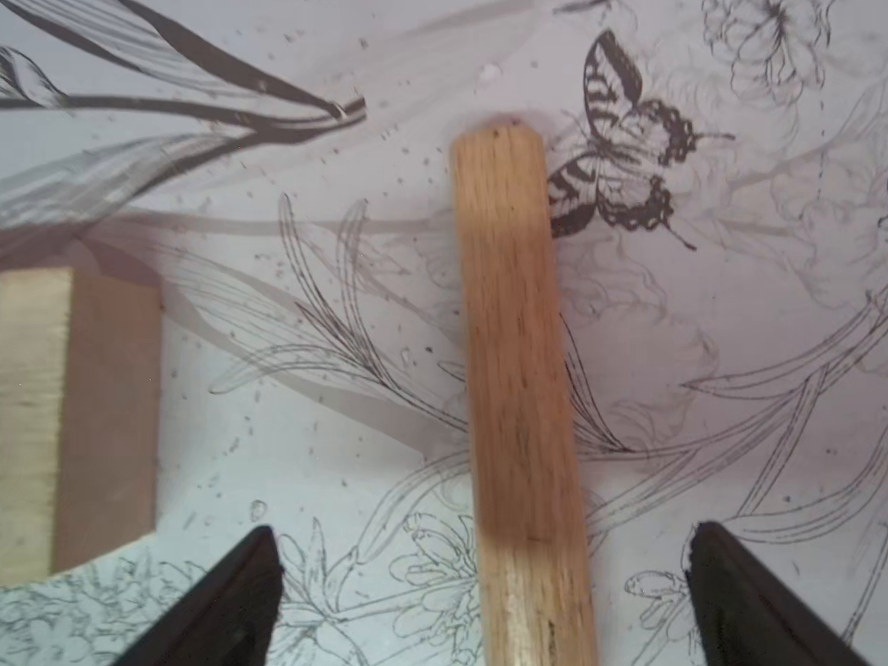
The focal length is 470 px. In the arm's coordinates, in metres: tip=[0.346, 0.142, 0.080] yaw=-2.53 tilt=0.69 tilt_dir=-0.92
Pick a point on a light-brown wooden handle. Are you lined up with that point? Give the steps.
Light-brown wooden handle: at (526, 475)
Where the gripper would land if lowered straight down: (491, 504)
Gap right in the picture ≈ 0.011 m
Gap up in the picture ≈ 0.008 m
Picture right, in the arm's axes = (cos(yaw), sin(yaw)) = (cos(-2.53), sin(-2.53)) = (-0.819, -0.574)
Picture up, in the arm's axes = (-sin(yaw), cos(yaw)) = (0.574, -0.819)
Move = gap right · picture right + gap up · picture up = 0.011 · (-0.819, -0.574) + 0.008 · (0.574, -0.819) = (-0.004, -0.013) m
Goal = tip + move = (0.346, 0.142) + (-0.004, -0.013) = (0.342, 0.129) m
Distance to move = √((-0.004)² + (-0.013)²) = 0.014 m
Lined up (within 0.02 m)? 0.014 < 0.02, so yes
